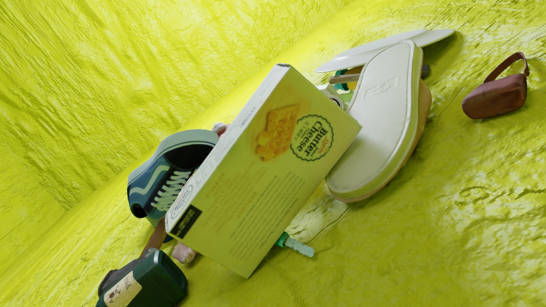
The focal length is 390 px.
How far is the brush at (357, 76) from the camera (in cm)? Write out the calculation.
Edge pixels: (328, 79), (430, 70)
True size parallel to the image plane ≈ 15.3 cm
Apparent size = √((430 − 328)² + (79 − 70)²) = 102 px
Depth = focal length × true size ÷ apparent size = 390 × 15.3 ÷ 102 = 58.5 cm
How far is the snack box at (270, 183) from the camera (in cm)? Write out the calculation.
Edge pixels: (321, 92), (201, 253)
True size parallel to the image plane ≈ 21.7 cm
Apparent size = √((321 − 201)² + (253 − 92)²) = 201 px
Depth = focal length × true size ÷ apparent size = 390 × 21.7 ÷ 201 = 42.1 cm
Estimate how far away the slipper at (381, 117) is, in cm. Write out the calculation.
Edge pixels: (410, 40), (355, 202)
True size parallel to the image plane ≈ 20.6 cm
Apparent size = √((410 − 355)² + (202 − 40)²) = 171 px
Depth = focal length × true size ÷ apparent size = 390 × 20.6 ÷ 171 = 47.0 cm
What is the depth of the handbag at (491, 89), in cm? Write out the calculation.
Edge pixels: (467, 115), (526, 59)
True size parallel to the image plane ≈ 8.4 cm
Apparent size = √((526 − 467)² + (115 − 59)²) = 81 px
Depth = focal length × true size ÷ apparent size = 390 × 8.4 ÷ 81 = 40.4 cm
